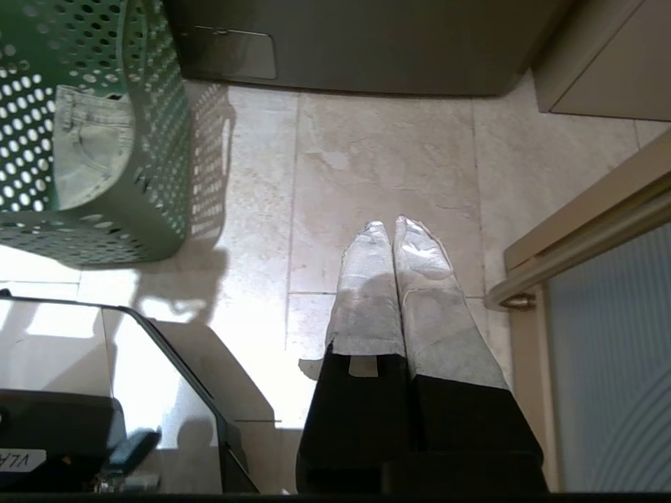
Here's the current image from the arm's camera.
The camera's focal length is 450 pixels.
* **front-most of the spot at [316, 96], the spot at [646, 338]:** spot at [646, 338]
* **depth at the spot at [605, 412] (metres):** 0.51
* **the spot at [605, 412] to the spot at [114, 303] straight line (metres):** 0.72
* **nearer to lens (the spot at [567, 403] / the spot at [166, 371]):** spot at [166, 371]
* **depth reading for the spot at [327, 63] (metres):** 0.77
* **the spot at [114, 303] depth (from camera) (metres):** 0.74
